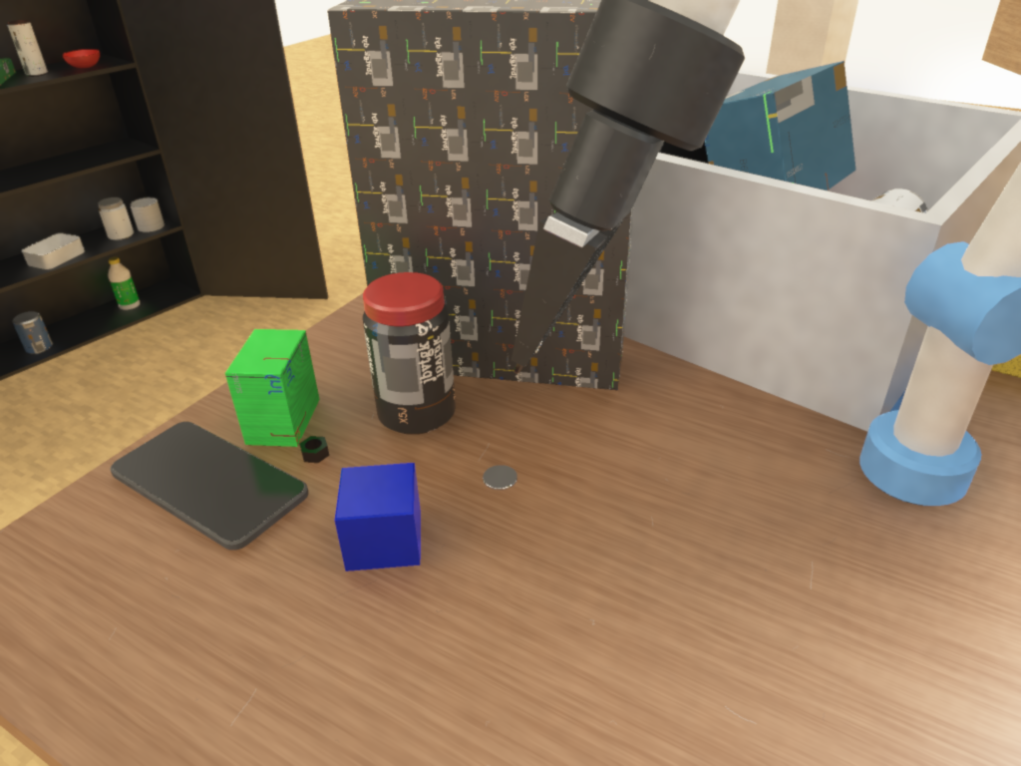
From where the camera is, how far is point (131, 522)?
1.710 ft

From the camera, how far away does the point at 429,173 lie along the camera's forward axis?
0.555 meters

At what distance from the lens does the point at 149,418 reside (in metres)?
2.064

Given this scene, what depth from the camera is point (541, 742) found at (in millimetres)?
387

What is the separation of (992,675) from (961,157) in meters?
0.503

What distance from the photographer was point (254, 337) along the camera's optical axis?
0.585 metres

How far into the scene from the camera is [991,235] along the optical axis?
0.436 m

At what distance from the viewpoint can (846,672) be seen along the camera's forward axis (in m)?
0.416

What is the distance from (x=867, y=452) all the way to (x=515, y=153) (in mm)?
324

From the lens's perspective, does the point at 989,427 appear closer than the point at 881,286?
No

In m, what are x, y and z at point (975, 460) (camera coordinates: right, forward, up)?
(0.309, 0.505, -0.051)

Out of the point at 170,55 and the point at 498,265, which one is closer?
the point at 498,265

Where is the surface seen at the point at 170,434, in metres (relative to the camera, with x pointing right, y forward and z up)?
(-0.261, 0.586, -0.040)

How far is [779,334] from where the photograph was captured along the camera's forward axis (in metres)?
0.596

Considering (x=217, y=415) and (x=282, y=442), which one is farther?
(x=217, y=415)

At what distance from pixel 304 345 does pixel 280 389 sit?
5.3 centimetres

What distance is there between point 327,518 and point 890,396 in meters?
0.427
